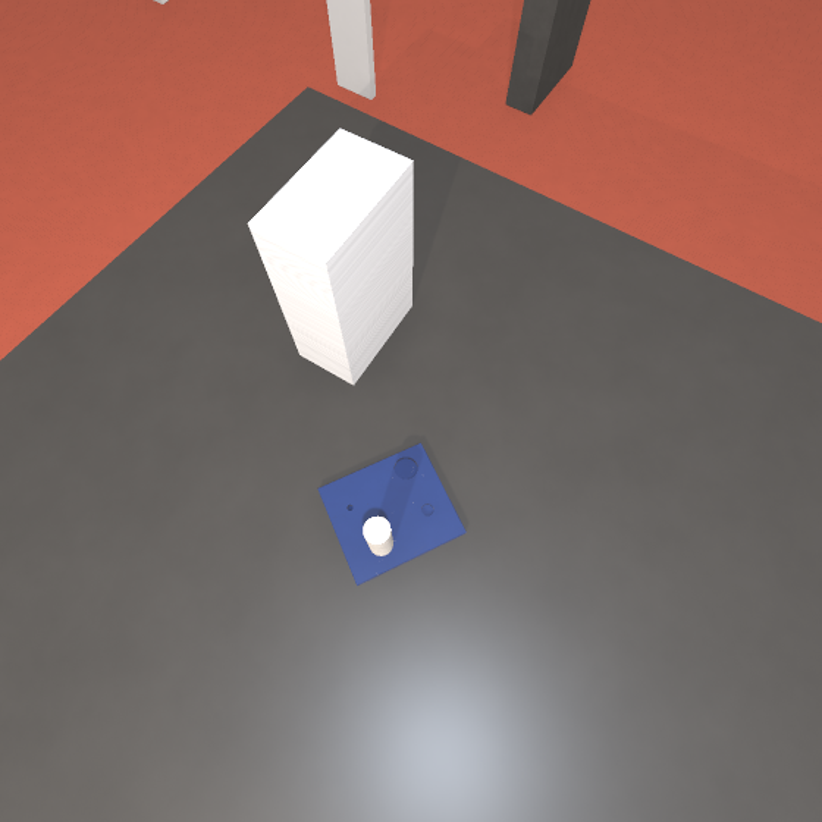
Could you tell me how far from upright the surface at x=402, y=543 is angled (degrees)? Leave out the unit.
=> 90
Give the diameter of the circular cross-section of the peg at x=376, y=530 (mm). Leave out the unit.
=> 21
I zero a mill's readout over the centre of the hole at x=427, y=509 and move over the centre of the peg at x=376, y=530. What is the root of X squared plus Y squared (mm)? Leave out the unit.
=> 49
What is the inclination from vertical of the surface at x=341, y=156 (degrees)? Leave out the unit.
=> 90
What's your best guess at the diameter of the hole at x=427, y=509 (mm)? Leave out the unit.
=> 11
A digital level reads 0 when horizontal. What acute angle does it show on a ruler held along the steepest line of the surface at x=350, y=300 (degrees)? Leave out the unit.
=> 90
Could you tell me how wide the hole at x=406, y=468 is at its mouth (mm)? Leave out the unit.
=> 21
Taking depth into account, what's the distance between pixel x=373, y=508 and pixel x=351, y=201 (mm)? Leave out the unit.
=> 246
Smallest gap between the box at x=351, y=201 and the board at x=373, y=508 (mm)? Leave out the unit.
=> 84
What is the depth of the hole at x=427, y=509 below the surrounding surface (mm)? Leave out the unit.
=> 4
